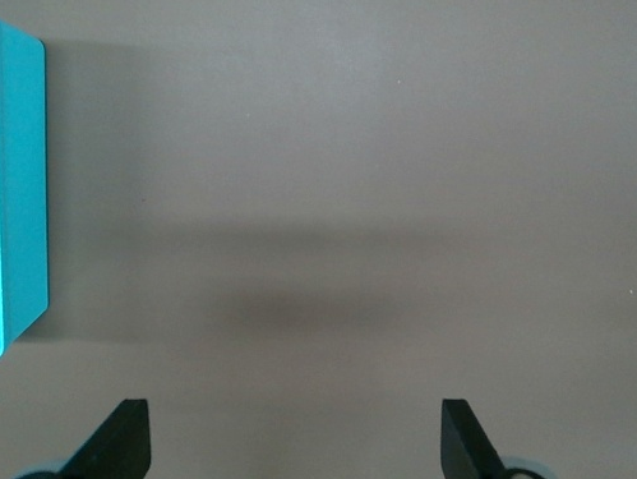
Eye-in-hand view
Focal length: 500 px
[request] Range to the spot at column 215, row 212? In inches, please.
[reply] Measured from the camera, the spot at column 215, row 212 is 21.8 in away.
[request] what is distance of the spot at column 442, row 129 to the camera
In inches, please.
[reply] Looking through the camera, the spot at column 442, row 129 is about 21.2 in away.
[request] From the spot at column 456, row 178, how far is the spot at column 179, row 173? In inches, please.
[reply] The straight-line distance between the spot at column 456, row 178 and the spot at column 179, row 173 is 12.1 in.
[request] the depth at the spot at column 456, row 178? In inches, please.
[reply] Relative to the camera, the spot at column 456, row 178 sits at a depth of 21.7 in.
